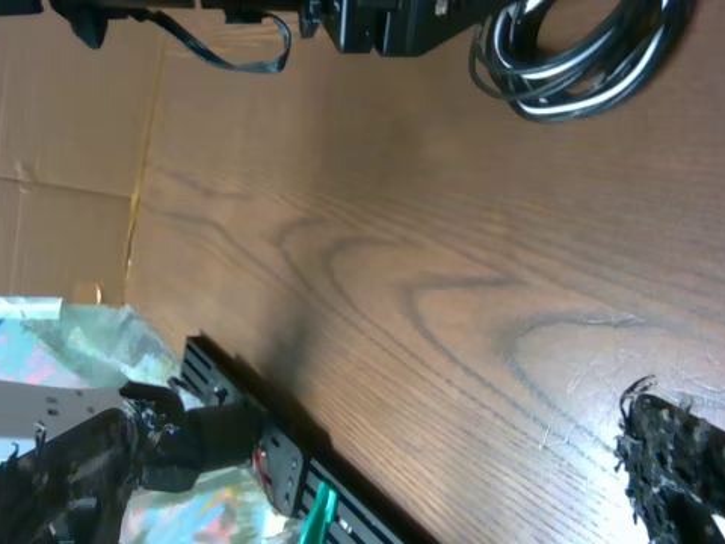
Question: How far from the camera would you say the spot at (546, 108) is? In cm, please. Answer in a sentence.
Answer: It's 29.7 centimeters away.

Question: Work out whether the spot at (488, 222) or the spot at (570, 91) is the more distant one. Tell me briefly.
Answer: Farther: the spot at (488, 222)

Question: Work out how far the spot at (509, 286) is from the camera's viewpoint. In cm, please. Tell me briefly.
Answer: Maybe 32.4 centimeters.

